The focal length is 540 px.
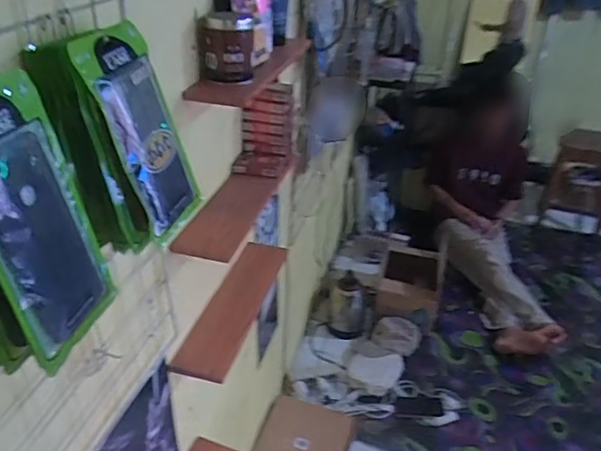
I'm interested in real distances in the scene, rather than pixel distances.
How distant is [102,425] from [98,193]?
0.349 m

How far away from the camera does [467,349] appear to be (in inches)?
81.46

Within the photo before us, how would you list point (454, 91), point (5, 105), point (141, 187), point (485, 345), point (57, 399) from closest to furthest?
point (5, 105) → point (141, 187) → point (57, 399) → point (485, 345) → point (454, 91)

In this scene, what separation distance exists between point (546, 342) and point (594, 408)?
0.248 m

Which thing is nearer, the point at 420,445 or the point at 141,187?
the point at 141,187

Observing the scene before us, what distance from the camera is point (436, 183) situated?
281.9 cm

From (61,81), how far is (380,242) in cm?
212.1

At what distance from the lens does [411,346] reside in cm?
199.7

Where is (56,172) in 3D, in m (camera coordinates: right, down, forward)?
(-0.198, -0.043, 0.426)

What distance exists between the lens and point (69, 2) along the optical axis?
0.508m

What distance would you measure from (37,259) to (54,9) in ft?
0.818

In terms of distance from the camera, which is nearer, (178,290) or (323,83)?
(178,290)

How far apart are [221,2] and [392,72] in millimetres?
1684

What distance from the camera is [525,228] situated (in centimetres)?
269.1

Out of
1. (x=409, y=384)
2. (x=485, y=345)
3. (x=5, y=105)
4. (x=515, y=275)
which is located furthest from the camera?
(x=515, y=275)

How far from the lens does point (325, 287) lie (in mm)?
2338

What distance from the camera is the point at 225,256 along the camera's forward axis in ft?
2.869

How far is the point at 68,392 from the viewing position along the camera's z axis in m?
0.617

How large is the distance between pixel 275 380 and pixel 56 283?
1471mm

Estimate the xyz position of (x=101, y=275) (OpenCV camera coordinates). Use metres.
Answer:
(-0.178, 0.044, 0.472)

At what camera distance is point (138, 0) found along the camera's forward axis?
0.666 m

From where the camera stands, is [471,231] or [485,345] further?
[471,231]

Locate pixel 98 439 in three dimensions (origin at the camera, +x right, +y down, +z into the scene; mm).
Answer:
(-265, 281, 691)
